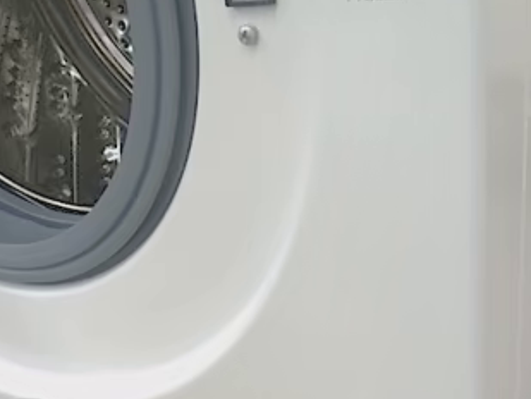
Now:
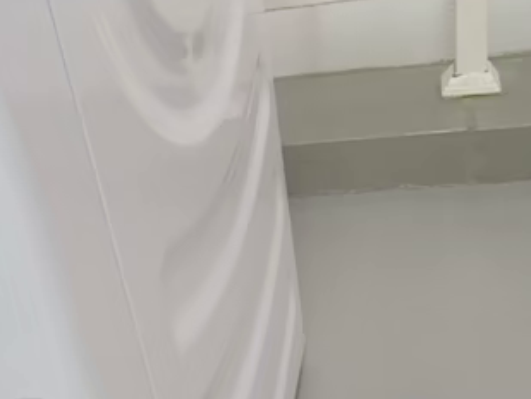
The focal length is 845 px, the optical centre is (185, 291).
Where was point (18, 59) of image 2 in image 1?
[501, 57]
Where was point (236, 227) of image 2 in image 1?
out of view
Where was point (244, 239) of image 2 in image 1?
out of view
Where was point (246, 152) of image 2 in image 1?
out of view
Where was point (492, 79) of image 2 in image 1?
out of view
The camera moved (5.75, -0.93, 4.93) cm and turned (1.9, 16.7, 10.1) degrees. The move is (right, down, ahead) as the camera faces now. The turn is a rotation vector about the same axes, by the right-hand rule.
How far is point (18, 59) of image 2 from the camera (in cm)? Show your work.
Same point in image 1: (501, 57)
Lens distortion: small
Corrected for the turn = (501, 57) rotated by (-1.9, -16.7, -10.1) degrees = (201, 71)
Parallax in x = 201 - 18 = 183 px
Pixels from centre = 201 - 185 = 16 px
Depth = (focal length × move right - pixels from centre × move ahead) / parallax = (845 × 5.75 - 16 × 4.93) / 183 = (4858.75 - 78.88) / 183 = 4779.87 / 183 = 26.1 cm
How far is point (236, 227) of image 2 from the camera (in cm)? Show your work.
Same point in image 1: out of view, so can't triangulate
Depth by eye ≈ 50.8 cm
